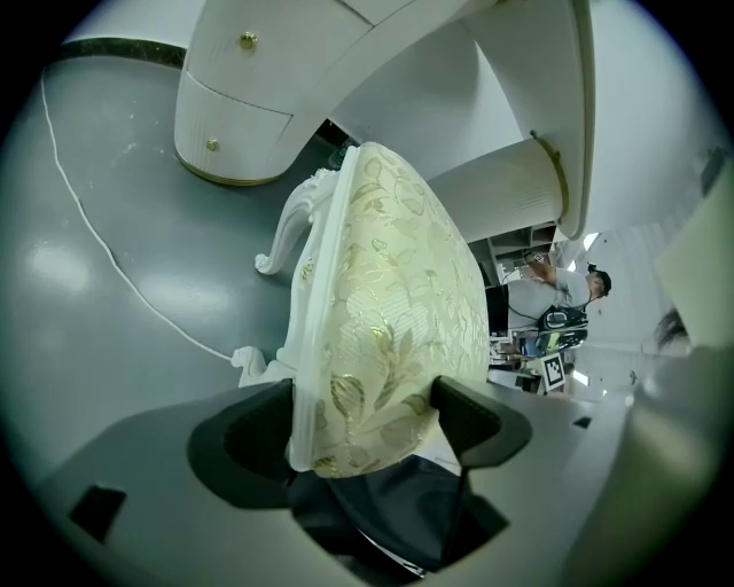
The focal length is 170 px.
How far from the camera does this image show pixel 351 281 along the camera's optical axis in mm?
94

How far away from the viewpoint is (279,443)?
0.069 m

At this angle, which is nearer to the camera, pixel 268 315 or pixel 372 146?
pixel 372 146

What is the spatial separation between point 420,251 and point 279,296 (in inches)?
17.16

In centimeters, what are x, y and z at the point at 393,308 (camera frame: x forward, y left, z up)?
(9.7, -1.5, -0.8)

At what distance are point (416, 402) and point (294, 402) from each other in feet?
0.242

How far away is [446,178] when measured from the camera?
1.643ft

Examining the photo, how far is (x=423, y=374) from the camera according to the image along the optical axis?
101mm

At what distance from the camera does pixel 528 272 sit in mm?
1166

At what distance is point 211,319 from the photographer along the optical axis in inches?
12.96

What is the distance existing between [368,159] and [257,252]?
428 mm

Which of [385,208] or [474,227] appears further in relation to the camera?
[474,227]

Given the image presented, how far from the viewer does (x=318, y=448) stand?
0.233 ft

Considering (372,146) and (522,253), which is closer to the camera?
(372,146)

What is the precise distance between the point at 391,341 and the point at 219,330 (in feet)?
1.463

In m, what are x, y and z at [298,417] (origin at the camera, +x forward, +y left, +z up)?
(0.077, 0.036, -0.066)

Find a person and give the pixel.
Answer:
(561, 282)

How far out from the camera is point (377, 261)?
9.9 cm
